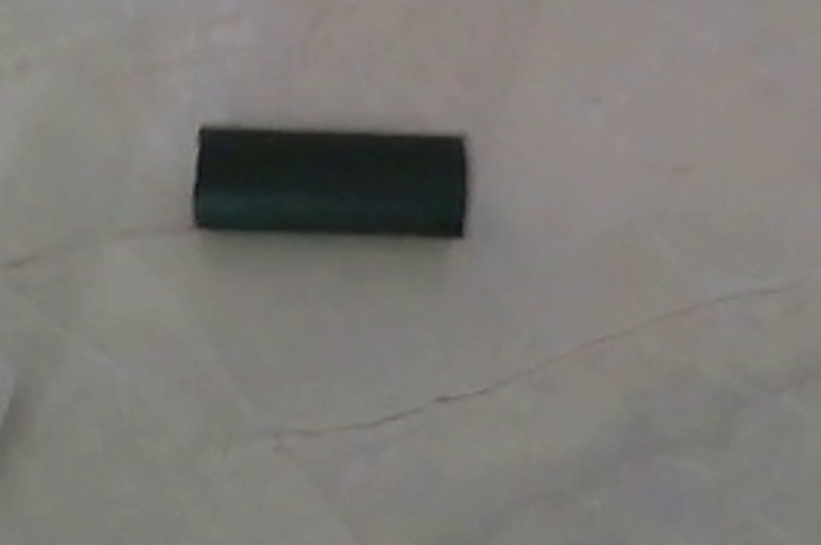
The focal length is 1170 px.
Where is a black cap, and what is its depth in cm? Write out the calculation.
Pixel: (330, 185)
Endpoints: (197, 178), (466, 187)
Size in the image = √((466 - 197)² + (187 - 178)²) = 269 px
Actual size ≈ 3.7 cm
Depth = focal length × actual size / size in the image = 1170 × 3.7 / 269 = 16.1 cm
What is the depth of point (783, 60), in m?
0.205
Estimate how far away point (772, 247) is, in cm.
18.6
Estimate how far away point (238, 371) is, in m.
0.159
